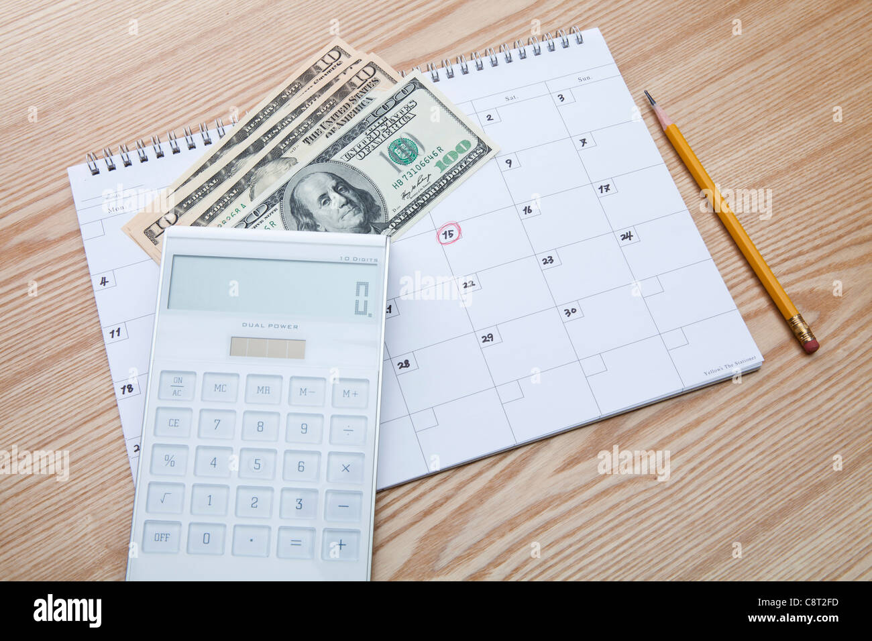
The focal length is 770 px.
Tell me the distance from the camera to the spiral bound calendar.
17.6 inches
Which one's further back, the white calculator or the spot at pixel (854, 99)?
the spot at pixel (854, 99)
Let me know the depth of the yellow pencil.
18.0 inches
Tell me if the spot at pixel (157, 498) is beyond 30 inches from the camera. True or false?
false
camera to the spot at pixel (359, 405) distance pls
15.9 inches
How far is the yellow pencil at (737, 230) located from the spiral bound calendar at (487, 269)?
5.9 inches
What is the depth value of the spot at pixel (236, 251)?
16.4 inches
